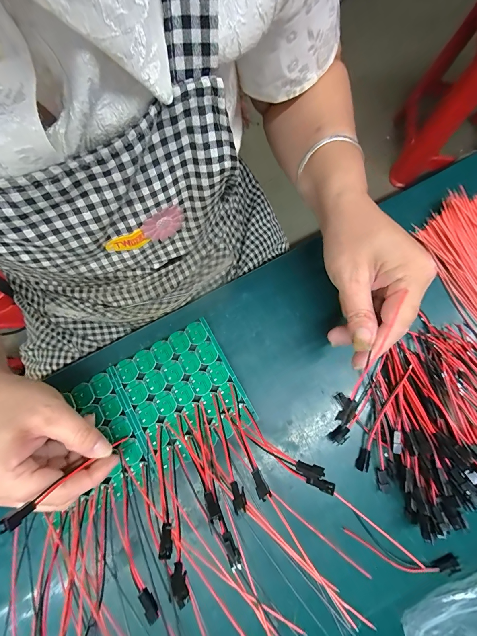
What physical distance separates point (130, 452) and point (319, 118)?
14.17 inches

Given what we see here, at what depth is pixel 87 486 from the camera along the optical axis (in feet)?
0.69

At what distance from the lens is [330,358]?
27.9 cm

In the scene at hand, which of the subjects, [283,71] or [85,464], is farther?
[283,71]

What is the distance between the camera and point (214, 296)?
0.974ft

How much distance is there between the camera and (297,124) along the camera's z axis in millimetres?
292

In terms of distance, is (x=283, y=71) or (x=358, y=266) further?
(x=283, y=71)

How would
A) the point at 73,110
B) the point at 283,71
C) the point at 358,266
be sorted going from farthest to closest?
the point at 283,71 → the point at 358,266 → the point at 73,110

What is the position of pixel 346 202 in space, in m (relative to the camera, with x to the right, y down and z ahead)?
(0.083, -0.089, 0.222)

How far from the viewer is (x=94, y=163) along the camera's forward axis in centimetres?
17.5

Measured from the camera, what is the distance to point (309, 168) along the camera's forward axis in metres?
0.27

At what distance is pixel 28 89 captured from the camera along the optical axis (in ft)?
0.47

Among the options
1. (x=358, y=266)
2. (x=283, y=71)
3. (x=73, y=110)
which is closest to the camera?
(x=73, y=110)

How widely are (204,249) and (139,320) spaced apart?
0.13 metres

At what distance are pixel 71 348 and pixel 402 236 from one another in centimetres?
41.9

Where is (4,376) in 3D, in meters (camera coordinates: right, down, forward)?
(-0.175, 0.044, 0.215)

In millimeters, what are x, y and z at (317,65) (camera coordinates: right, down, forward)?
(72, -230, 261)

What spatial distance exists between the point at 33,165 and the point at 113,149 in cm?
4.4

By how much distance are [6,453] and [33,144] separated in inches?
7.39

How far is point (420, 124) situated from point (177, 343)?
1.25 m

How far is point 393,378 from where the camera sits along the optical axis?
270 mm

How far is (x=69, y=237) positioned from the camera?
0.21 meters

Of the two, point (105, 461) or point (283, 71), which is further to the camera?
point (283, 71)
